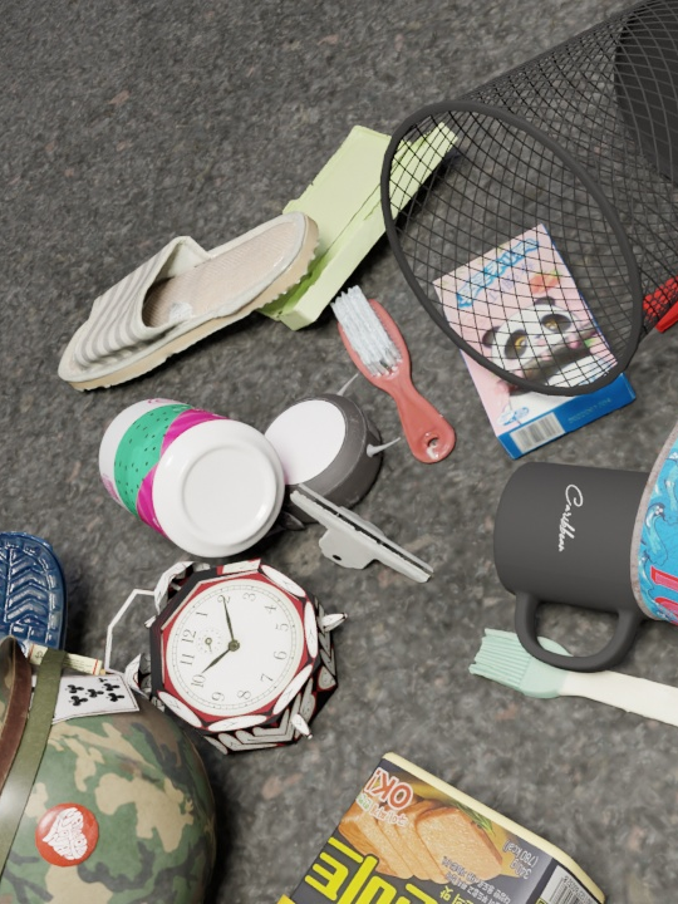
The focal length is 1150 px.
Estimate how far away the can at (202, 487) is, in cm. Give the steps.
Edges: (100, 476), (284, 476)
Actual size ≈ 12.6 cm
Size in pixels = 284 - 100 = 184 px
Depth = focal length * actual size / size in pixels = 1150 * 12.6 / 184 = 78.8 cm
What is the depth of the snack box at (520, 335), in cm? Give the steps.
Edges: (478, 255), (572, 431)
Actual size ≈ 13.2 cm
Size in pixels = sqrt((572 - 478)^2 + (431 - 255)^2) = 200 px
Depth = focal length * actual size / size in pixels = 1150 * 13.2 / 200 = 75.9 cm
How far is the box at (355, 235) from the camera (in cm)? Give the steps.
Edges: (443, 122), (283, 324)
Actual size ≈ 20.3 cm
Size in pixels = sqrt((443 - 283)^2 + (324 - 122)^2) = 258 px
Depth = focal length * actual size / size in pixels = 1150 * 20.3 / 258 = 90.5 cm
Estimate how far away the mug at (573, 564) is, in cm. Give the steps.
Edges: (569, 464), (569, 670)
Actual size ≈ 11.3 cm
Size in pixels = 670 - 464 = 206 px
Depth = focal length * actual size / size in pixels = 1150 * 11.3 / 206 = 63.1 cm
